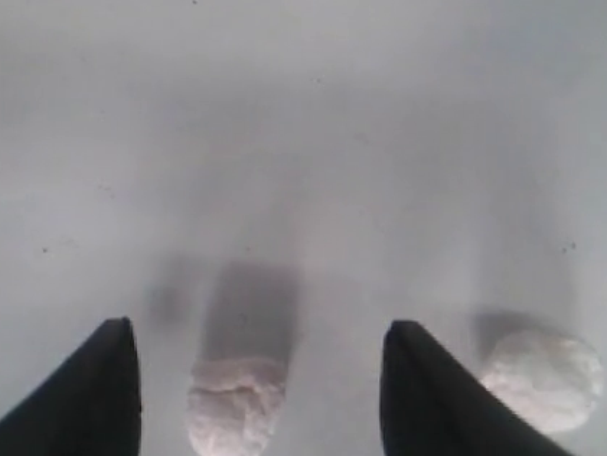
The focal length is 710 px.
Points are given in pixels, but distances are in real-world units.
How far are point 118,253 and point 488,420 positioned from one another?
0.09 metres

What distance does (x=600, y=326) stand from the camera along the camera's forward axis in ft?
0.51

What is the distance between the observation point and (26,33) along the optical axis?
0.17 m

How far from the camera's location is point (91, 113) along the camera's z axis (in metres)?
0.16

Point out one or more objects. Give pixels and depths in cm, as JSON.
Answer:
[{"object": "table", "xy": [255, 85], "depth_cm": 17.1}]

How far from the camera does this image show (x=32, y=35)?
171 mm

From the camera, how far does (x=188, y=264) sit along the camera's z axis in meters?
0.15

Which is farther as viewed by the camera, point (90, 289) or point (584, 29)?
point (584, 29)

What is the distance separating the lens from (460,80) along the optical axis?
177 mm

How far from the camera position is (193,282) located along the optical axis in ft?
0.49

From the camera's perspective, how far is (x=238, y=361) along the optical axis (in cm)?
14.4

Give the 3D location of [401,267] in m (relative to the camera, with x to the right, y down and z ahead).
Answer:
(0.021, 0.008, 0.156)

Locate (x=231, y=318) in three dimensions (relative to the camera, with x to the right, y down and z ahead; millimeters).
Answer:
(-15, 19, 148)

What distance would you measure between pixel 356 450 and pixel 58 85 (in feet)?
0.35

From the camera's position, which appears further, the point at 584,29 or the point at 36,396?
the point at 584,29

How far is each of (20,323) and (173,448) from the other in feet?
0.13

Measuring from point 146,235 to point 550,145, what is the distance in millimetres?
96

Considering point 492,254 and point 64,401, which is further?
point 492,254
